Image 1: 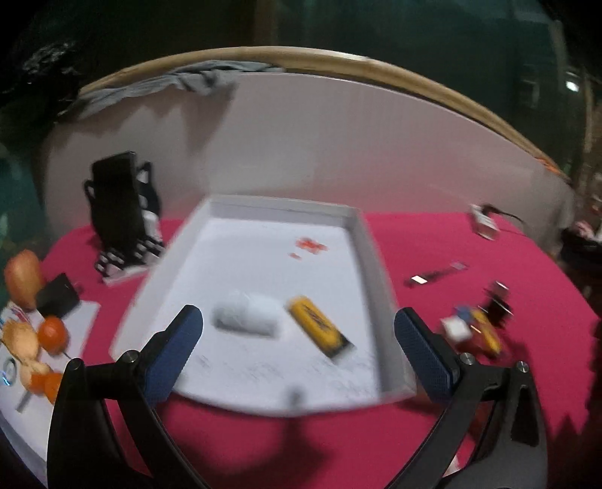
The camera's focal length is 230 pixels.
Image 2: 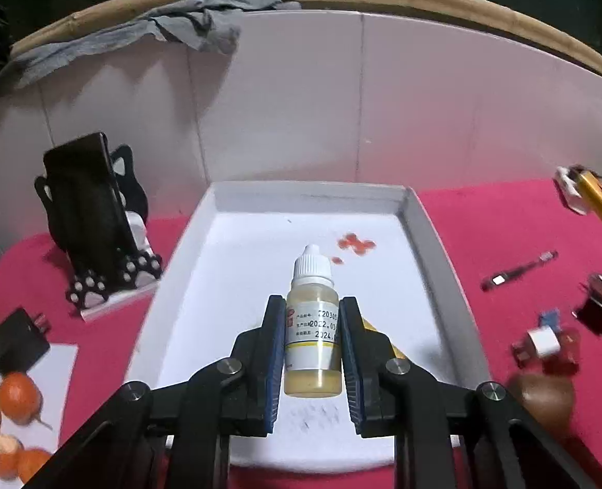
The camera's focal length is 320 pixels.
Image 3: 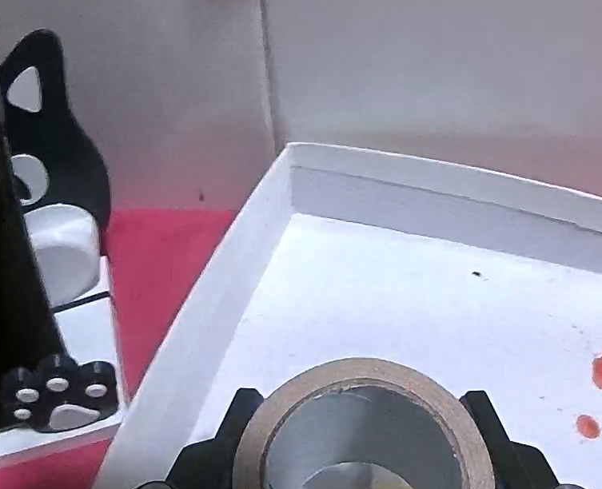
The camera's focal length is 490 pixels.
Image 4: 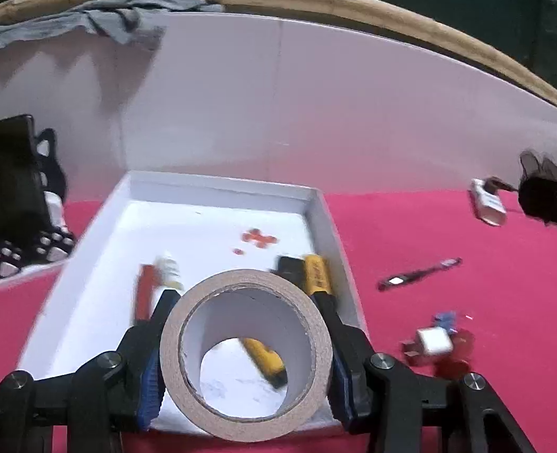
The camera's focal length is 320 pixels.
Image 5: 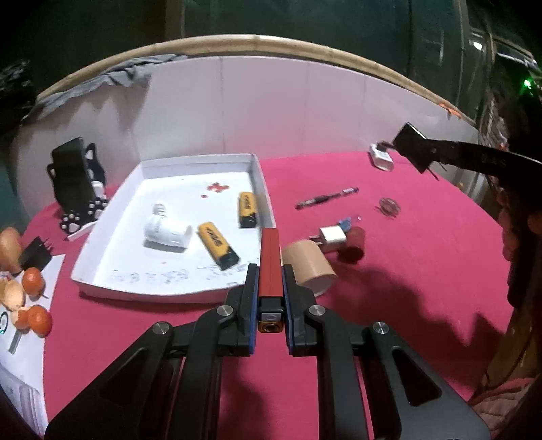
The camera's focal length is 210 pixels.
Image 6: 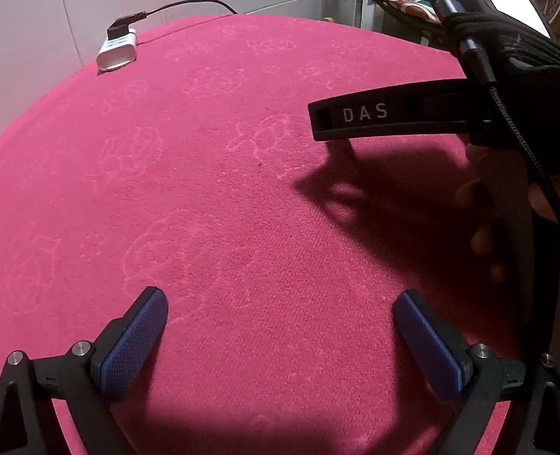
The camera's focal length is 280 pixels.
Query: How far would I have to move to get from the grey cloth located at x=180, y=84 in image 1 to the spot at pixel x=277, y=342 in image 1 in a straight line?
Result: Estimated: 0.365 meters.
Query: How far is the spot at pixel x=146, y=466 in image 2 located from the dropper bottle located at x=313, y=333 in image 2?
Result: Straight line: 0.068 meters.
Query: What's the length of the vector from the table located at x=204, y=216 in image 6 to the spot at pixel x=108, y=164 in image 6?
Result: Best guess: 0.095 meters.
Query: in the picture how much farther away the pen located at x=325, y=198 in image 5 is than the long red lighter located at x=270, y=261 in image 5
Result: Roughly 0.240 meters farther from the camera.
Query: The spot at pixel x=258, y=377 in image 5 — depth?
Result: The depth is 0.149 meters.
